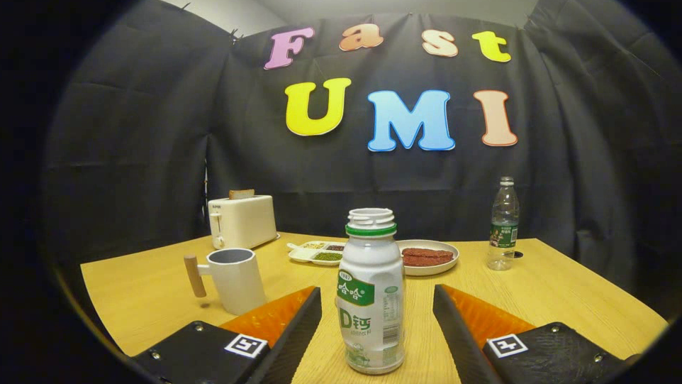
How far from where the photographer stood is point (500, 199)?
402 mm

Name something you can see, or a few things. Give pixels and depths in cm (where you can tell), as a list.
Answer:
- pale wooden bench (561,304): 19.4 cm
- wooden handle (195,277): 30.4 cm
- white divided dish (317,253): 56.7 cm
- cream toaster (242,220): 62.8 cm
- clear water bottle (505,225)

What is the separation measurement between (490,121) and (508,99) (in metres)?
0.167

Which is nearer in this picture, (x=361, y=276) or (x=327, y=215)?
(x=361, y=276)

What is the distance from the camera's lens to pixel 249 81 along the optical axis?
1055mm

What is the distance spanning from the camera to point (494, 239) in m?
0.405

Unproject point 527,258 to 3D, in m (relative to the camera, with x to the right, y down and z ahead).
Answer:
(0.452, 0.191, 0.416)

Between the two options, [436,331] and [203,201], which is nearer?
[436,331]

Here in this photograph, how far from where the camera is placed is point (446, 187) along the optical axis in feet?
2.660

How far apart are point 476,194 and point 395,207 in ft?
1.060

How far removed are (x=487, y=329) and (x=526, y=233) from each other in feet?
3.109

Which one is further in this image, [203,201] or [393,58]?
[203,201]

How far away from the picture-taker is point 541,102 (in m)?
0.653

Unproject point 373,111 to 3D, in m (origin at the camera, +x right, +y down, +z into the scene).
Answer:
(0.120, -0.374, 0.887)

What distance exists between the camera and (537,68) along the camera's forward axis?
2.107 ft

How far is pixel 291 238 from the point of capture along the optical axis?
791mm

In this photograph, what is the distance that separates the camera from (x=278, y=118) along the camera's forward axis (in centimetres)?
100.1

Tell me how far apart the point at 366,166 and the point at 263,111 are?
1.960 ft
